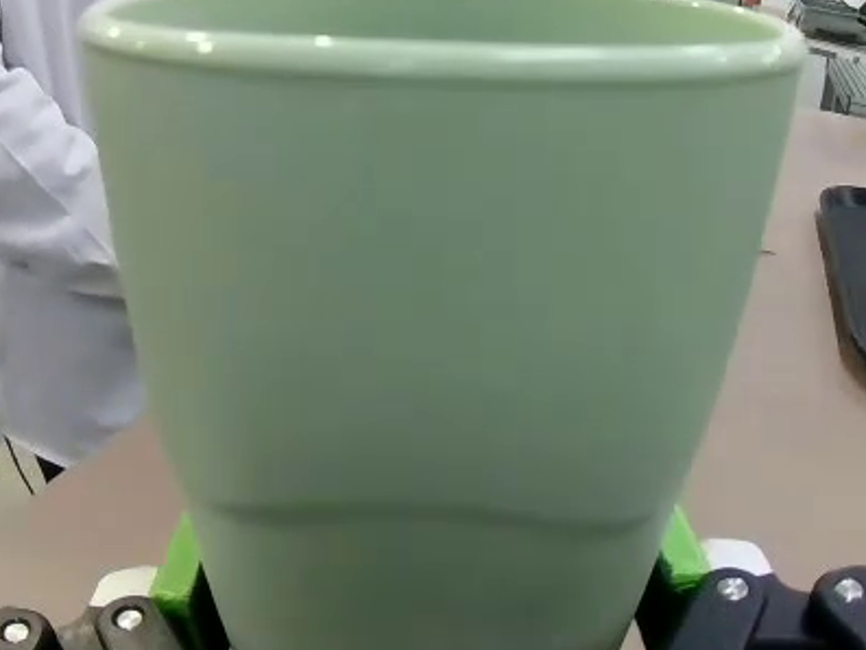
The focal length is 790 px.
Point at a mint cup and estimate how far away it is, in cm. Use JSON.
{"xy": [439, 221], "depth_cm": 5.5}
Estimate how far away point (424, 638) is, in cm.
7.8
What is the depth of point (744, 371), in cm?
36.8
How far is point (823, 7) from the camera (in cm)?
225.9
